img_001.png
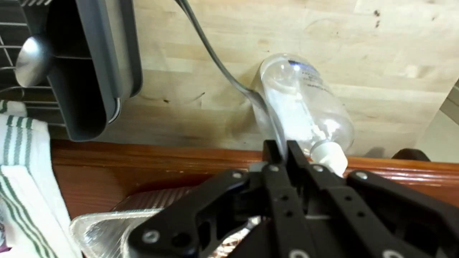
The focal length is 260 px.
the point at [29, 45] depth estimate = 10 inches
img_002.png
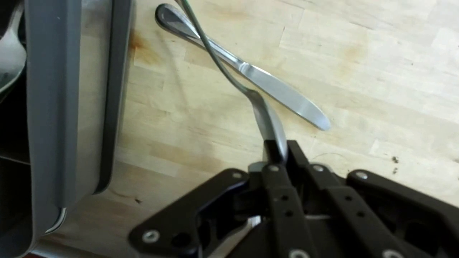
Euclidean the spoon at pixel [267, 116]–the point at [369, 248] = 4 inches
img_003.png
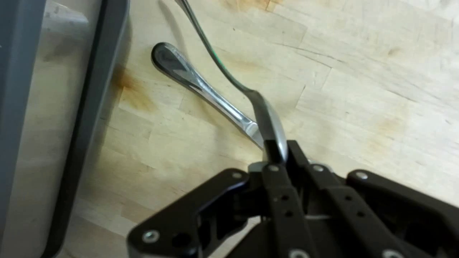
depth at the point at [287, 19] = 9 inches
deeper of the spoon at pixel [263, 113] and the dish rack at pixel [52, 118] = the dish rack
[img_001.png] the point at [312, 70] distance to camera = 15 inches
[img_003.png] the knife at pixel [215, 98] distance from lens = 10 inches
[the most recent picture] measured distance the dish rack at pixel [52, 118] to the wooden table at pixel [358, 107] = 10 inches
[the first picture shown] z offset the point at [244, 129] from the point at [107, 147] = 6 inches
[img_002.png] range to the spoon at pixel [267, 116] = 6 inches
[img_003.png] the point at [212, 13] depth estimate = 10 inches
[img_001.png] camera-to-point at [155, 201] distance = 13 inches
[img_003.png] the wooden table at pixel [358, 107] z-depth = 10 inches
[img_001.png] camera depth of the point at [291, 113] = 13 inches
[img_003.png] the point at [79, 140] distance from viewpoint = 9 inches
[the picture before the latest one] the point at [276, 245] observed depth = 3 inches
